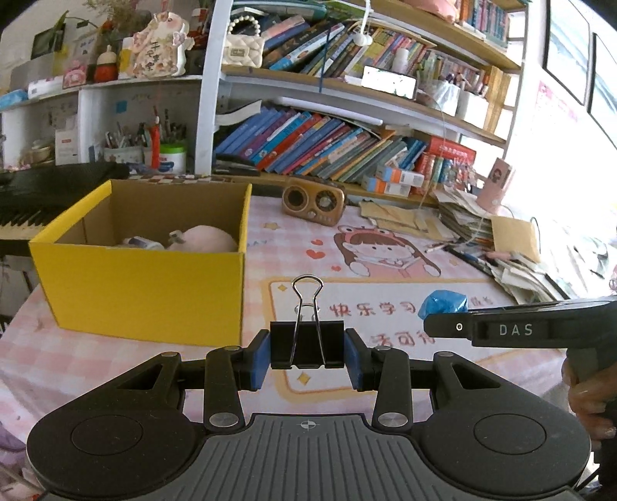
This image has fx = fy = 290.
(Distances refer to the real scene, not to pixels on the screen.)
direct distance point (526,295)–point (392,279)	312 mm
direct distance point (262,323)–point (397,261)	311 mm
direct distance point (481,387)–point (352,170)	805 mm
